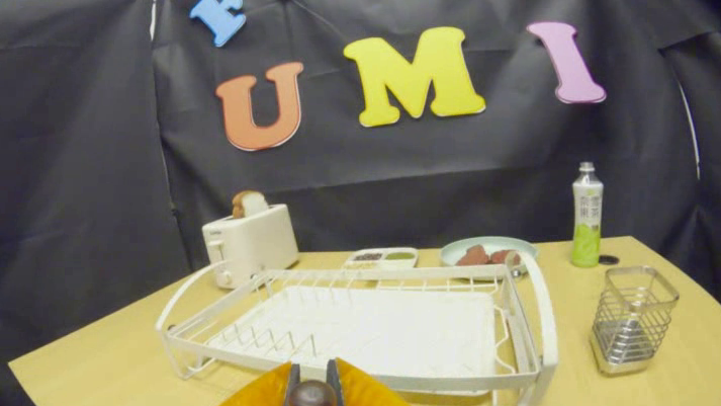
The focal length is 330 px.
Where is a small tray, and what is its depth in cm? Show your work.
Position in the image: (380, 258)
Endpoints: (349, 258), (417, 258)
Apparent size = 417 - 349 = 68 px
Actual size ≈ 16.8 cm
Distance from the camera = focal length * actual size / apparent size = 330 * 16.8 / 68 = 81.5 cm
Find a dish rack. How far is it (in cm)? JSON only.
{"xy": [368, 328], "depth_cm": 42.3}
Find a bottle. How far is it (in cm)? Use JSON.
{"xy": [587, 215], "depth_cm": 43.5}
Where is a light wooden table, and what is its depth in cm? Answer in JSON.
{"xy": [115, 379], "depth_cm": 35.9}
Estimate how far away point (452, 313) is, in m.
0.42
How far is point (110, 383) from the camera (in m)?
0.35
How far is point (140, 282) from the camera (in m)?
0.96
